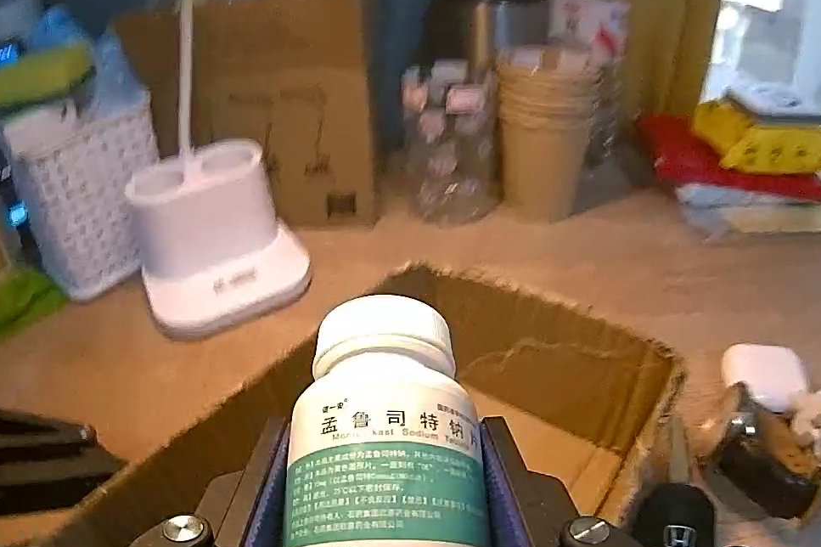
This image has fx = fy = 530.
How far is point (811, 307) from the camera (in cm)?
27.3
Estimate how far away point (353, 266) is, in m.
0.341
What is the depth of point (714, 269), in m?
0.314
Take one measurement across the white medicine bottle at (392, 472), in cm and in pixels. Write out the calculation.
Real size ≈ 3.7 cm
Edge pixels: (287, 472), (481, 472)
Size in pixels = 481 - 287 = 194 px
